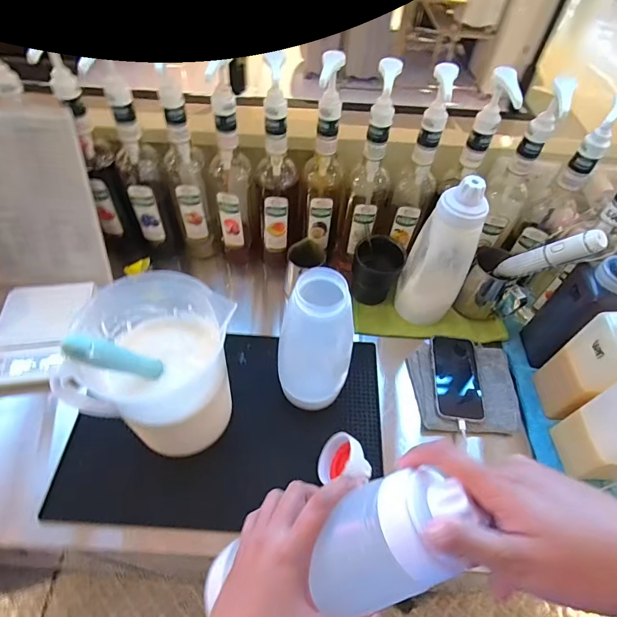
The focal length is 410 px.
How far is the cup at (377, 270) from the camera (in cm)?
72.5
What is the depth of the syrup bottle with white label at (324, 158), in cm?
65.8
